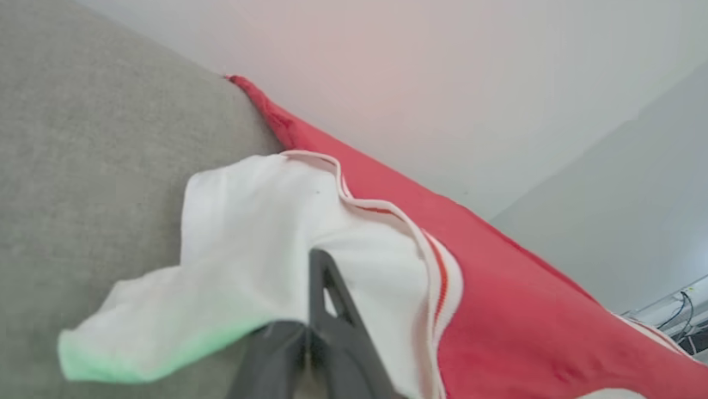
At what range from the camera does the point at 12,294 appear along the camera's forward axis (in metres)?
0.13

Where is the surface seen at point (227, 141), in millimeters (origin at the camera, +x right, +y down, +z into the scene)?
(-77, -35, 252)

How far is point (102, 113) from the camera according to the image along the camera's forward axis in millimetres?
202

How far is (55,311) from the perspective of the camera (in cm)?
13.2

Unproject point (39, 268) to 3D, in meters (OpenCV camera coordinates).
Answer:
(-0.110, 0.024, 0.137)

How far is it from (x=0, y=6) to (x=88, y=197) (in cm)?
14.0

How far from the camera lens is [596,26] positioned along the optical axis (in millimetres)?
520

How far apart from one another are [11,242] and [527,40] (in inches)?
21.00

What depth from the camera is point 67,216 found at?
0.510 feet

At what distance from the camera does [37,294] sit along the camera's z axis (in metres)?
0.13

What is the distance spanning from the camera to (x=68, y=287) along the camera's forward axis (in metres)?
0.14

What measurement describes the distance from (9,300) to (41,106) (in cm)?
10.0

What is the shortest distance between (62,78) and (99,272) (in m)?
0.12

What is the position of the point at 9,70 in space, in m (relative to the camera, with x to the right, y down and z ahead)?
(-0.163, -0.061, 0.182)

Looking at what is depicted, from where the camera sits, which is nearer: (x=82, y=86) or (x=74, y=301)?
(x=74, y=301)

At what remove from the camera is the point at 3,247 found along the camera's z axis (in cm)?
13.3

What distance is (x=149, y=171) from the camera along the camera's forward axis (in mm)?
196

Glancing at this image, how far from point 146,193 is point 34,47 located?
10.7 cm

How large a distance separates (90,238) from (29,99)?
0.265 ft
